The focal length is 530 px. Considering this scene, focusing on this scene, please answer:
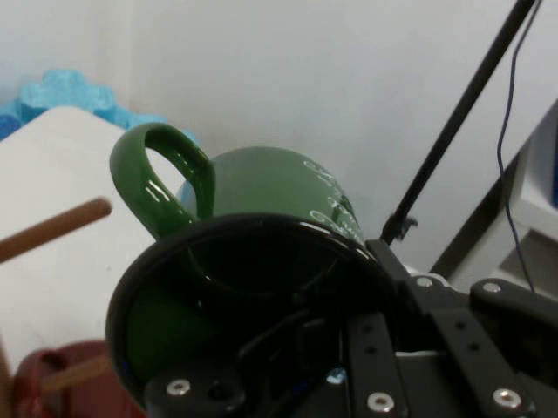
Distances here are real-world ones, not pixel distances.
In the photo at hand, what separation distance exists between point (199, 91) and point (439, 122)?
1.551 feet

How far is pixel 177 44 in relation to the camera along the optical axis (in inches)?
39.75

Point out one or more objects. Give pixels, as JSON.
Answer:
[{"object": "green mug", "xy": [279, 200]}]

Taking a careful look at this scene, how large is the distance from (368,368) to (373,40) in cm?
87.0

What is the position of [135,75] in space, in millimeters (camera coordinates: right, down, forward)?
(-293, -272, 1081)

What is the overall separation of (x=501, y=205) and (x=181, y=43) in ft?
2.364

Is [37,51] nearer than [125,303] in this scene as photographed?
No

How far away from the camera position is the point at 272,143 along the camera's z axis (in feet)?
3.642

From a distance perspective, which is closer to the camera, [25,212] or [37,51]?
[25,212]

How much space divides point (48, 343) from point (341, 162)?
2.415ft

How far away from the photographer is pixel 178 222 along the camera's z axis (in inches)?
5.68

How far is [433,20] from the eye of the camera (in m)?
0.855

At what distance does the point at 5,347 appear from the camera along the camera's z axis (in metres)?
0.467

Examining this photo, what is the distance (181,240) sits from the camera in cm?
13.1

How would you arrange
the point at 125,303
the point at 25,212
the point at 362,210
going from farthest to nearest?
the point at 362,210 > the point at 25,212 > the point at 125,303

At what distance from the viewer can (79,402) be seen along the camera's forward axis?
341mm

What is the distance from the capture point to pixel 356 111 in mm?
1004

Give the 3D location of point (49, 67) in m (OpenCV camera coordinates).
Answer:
(-0.374, -0.229, 0.864)
